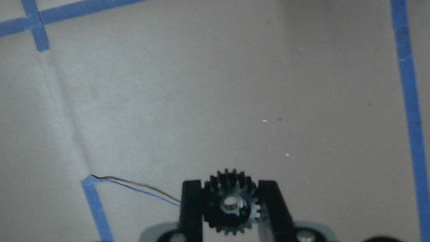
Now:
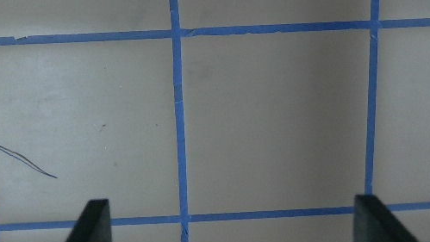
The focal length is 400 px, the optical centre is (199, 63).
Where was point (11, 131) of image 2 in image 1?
[130, 152]
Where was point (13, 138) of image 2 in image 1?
[134, 163]
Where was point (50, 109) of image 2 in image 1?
[187, 108]
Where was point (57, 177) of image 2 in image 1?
hidden
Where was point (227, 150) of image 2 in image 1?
out of view
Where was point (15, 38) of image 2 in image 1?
out of view
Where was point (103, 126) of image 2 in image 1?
[278, 120]
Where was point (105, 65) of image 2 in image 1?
[270, 17]
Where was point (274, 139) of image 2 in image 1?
out of view
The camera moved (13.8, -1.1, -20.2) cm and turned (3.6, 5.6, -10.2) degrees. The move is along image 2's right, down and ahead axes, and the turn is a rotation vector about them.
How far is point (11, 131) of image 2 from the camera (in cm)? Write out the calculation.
Same point in image 1: (130, 152)
Lens distortion: small
Without the rotation = (130, 152) rotated by (-3.6, -5.6, 10.2) degrees = (70, 163)
Parallax in x = 70 − 11 = 59 px
Pixels from centre = 70 − 199 = -129 px
Depth = (focal length × move right − pixels from centre × move ahead) / parallax = (400 × 13.8 − (-129) × (-20.2)) / 59 = (5520 − 2605.8) / 59 = 2914.2 / 59 = 49.4 cm
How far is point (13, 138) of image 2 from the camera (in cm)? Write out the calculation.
Same point in image 1: (134, 163)
Lens distortion: small
Without the rotation = (134, 163) rotated by (-3.6, -5.6, 10.2) degrees = (72, 175)
Parallax in x = 72 − 13 = 59 px
Pixels from centre = 72 − 199 = -127 px
Depth = (focal length × move right − pixels from centre × move ahead) / parallax = (400 × 13.8 − (-127) × (-20.2)) / 59 = (5520 − 2565.4) / 59 = 2954.6 / 59 = 50.1 cm
